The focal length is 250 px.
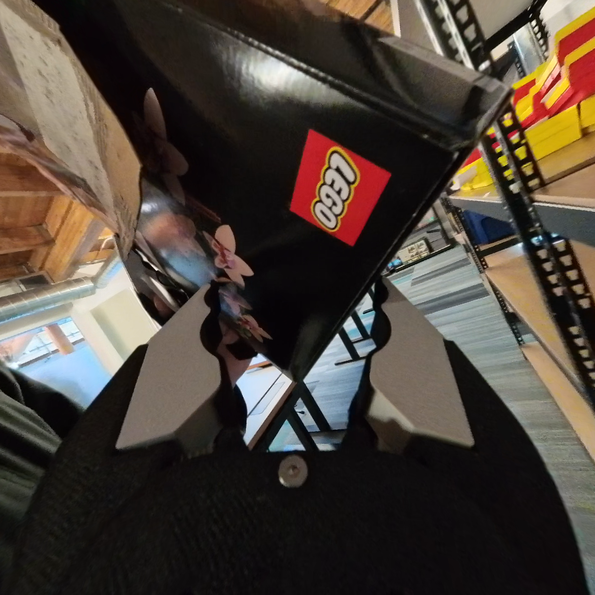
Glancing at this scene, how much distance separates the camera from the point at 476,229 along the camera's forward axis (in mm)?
1997

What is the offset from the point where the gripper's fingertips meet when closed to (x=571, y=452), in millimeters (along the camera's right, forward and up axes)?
(1180, 921, -679)

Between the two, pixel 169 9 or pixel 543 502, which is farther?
pixel 169 9

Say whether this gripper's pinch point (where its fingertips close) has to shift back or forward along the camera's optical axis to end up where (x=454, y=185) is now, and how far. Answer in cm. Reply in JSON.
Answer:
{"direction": "forward", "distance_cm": 92.9}

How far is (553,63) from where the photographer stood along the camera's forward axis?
0.763 meters

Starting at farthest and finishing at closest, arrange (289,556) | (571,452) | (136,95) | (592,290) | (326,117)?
(571,452), (592,290), (136,95), (326,117), (289,556)

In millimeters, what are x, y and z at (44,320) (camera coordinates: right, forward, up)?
(-3912, 3855, -361)

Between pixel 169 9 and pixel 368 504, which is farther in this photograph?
pixel 169 9

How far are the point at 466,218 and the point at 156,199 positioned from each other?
2.430 meters

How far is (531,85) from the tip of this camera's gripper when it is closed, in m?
1.636

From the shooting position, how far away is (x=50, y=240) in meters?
3.414

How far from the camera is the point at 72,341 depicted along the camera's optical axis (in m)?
4.898

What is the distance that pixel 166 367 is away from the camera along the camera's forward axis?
0.255ft

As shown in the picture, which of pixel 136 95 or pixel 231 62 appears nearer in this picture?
pixel 231 62

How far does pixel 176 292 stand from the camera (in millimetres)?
192

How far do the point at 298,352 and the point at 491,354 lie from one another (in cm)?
225.8

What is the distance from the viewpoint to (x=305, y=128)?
0.250 feet

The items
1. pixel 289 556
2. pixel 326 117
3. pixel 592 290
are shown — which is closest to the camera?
pixel 289 556

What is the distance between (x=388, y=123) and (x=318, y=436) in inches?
87.97

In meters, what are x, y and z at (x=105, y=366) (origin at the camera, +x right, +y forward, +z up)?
(-3.324, 4.329, -1.190)

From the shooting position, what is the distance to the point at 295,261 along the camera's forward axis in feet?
0.342

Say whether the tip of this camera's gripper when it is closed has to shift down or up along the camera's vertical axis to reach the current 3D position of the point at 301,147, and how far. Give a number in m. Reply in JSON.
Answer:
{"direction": "up", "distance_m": 0.035}

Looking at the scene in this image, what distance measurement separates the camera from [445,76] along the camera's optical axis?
7.1 centimetres

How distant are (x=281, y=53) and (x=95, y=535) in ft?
0.384

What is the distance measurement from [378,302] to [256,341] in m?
0.081

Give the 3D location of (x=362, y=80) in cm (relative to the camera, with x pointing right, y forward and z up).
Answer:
(1.7, 6.6, 5.7)

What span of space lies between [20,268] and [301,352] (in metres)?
5.891
